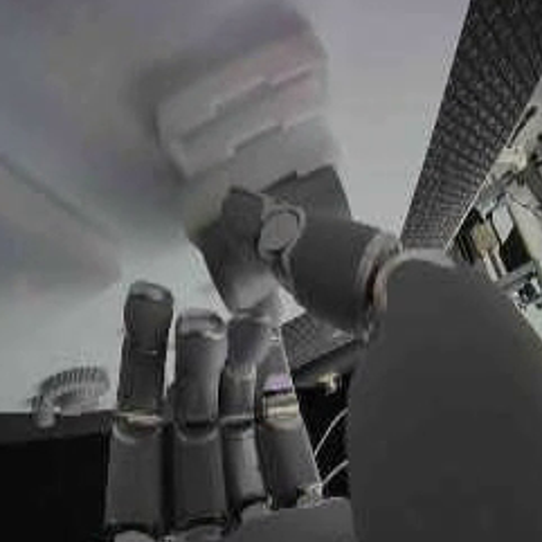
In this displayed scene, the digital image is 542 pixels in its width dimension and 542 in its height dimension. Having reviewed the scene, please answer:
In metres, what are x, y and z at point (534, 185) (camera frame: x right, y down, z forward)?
(1.931, -0.605, 1.696)

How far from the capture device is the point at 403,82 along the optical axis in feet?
0.39

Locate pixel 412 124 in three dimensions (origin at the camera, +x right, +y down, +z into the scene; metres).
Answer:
(0.071, -0.064, 0.142)

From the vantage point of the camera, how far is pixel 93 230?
0.406ft

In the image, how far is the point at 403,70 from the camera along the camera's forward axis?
11.2 cm

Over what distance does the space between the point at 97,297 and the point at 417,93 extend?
189 mm

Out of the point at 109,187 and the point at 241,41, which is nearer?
the point at 241,41

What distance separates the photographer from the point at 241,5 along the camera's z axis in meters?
0.08

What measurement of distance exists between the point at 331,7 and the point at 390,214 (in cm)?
15.6

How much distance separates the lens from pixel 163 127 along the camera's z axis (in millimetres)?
99

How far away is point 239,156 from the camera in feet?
0.40

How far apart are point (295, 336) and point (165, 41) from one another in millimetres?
380

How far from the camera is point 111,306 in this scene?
17.8cm

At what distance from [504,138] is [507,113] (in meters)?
0.04

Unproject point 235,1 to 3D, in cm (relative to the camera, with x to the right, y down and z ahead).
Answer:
(-1.2, -6.1, 7.5)

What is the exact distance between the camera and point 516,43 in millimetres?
111

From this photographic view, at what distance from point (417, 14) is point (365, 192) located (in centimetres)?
9.9

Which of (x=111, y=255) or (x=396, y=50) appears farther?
(x=111, y=255)

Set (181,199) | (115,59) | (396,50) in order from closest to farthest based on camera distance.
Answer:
(115,59) → (396,50) → (181,199)

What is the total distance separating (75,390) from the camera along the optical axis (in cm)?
22.6

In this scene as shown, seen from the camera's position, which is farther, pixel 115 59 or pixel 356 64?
pixel 356 64

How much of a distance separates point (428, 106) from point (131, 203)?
0.471 ft

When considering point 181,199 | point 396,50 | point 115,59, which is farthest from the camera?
point 181,199
